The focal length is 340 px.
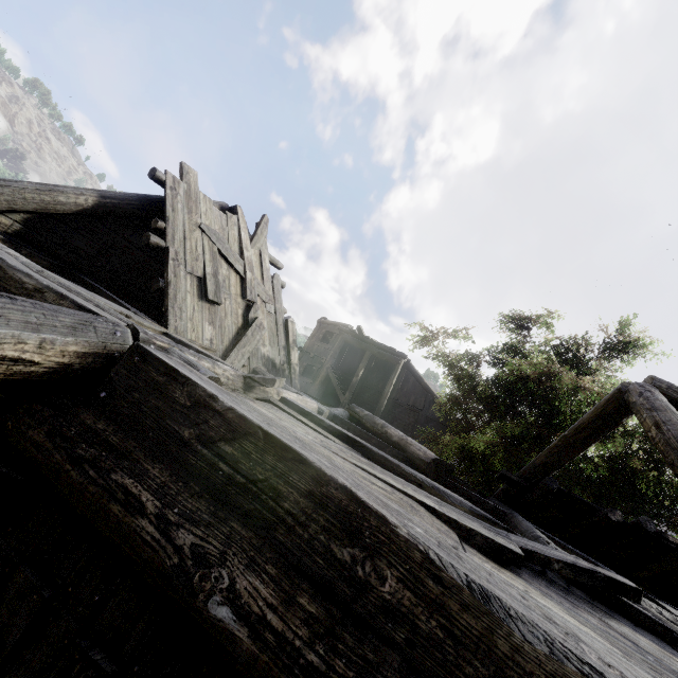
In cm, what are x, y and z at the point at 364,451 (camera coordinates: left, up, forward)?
(-30, -132, 396)

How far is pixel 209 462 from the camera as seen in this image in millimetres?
1674

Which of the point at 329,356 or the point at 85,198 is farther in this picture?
the point at 329,356

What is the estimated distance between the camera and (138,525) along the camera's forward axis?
152cm

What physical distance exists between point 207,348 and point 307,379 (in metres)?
18.0

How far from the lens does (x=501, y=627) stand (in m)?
1.31

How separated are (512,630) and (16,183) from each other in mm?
7115

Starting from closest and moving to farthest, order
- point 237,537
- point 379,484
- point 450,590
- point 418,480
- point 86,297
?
point 450,590 < point 237,537 < point 379,484 < point 86,297 < point 418,480

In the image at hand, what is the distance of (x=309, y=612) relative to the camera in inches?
54.4

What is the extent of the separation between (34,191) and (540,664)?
7.20 metres

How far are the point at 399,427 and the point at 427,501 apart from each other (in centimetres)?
2179

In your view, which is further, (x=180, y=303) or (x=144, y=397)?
(x=180, y=303)

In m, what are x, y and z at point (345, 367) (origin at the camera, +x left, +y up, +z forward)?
(-0.52, -2.14, 25.84)

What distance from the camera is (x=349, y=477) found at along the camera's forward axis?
1.81 m

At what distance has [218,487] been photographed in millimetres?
1631

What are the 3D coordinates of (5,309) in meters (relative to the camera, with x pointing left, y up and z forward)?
(1.51, 0.13, 1.53)

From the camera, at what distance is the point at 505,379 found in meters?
11.5

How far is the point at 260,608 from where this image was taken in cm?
137

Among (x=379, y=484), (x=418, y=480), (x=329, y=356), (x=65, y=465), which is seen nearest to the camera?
(x=65, y=465)

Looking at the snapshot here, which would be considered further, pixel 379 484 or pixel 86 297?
pixel 86 297

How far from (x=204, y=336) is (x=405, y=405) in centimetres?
1978

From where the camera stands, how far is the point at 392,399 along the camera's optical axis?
2422cm

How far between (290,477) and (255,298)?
653 cm
